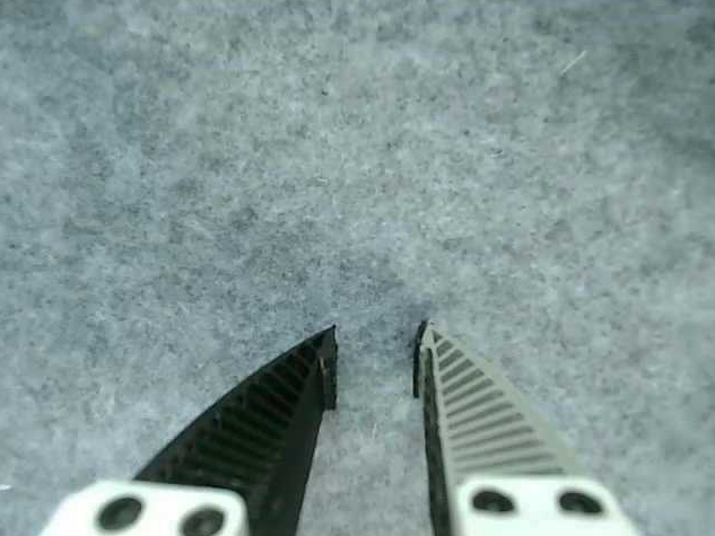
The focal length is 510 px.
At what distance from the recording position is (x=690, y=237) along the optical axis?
116mm

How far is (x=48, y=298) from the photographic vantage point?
0.129m

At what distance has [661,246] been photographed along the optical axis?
4.61 inches

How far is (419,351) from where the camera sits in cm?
11.6

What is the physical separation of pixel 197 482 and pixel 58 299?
0.075 meters

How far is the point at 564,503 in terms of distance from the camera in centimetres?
7.2

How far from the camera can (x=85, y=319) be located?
0.423 feet

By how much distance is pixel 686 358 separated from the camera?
11.9 centimetres

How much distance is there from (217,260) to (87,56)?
5.6 centimetres

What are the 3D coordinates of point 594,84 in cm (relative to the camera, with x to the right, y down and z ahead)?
(5.3, -4.1, 11.4)

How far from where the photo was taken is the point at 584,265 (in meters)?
0.119

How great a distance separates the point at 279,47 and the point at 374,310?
6.5 cm

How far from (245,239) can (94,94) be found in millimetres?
50

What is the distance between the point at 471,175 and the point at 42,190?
10.4 cm

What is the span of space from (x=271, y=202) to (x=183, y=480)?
0.065m

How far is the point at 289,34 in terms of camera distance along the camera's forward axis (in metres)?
0.117

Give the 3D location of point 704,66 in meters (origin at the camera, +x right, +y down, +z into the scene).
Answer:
(0.077, -0.045, 0.112)

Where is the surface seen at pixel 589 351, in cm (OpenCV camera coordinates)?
(5.5, 2.0, 12.1)
